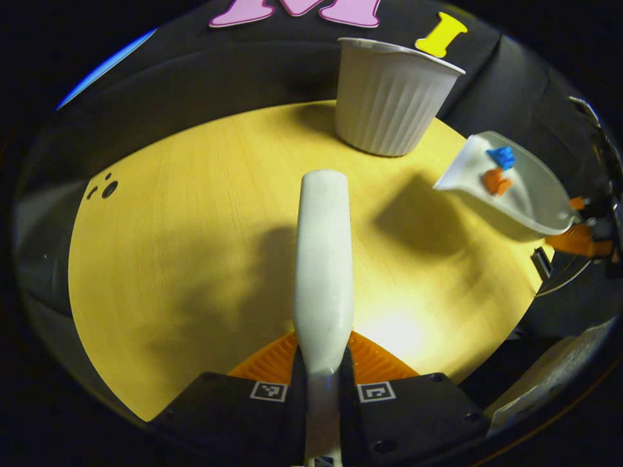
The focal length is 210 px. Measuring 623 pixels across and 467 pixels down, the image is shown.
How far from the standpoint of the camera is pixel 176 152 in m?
0.270

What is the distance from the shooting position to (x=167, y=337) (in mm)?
147

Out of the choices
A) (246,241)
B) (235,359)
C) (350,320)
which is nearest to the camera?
(350,320)

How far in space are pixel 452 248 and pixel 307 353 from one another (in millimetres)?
223

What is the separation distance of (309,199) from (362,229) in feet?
0.387

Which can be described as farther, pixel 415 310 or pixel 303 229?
pixel 415 310

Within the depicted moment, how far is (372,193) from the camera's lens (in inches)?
9.76

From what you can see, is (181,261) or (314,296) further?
(181,261)

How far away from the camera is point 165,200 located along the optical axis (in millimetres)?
222

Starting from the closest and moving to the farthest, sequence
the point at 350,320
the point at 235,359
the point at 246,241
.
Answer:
the point at 350,320
the point at 235,359
the point at 246,241

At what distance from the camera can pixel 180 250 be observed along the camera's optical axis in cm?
19.2

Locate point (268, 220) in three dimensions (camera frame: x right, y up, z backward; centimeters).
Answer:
(-4.6, 1.5, -21.8)

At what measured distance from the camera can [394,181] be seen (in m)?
0.261

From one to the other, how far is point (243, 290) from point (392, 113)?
0.281 metres

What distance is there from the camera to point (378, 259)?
0.204 metres

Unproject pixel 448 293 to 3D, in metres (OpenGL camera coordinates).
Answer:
(0.152, -0.076, -0.186)

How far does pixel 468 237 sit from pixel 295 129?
0.327m

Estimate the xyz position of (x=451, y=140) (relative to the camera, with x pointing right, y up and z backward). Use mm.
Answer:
(315, 244, -347)

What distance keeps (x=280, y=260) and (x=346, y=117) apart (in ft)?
0.769

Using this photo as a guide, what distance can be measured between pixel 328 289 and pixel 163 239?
205mm

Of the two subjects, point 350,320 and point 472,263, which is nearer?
point 350,320

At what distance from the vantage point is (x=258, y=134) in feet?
0.973

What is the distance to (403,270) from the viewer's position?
19.9cm
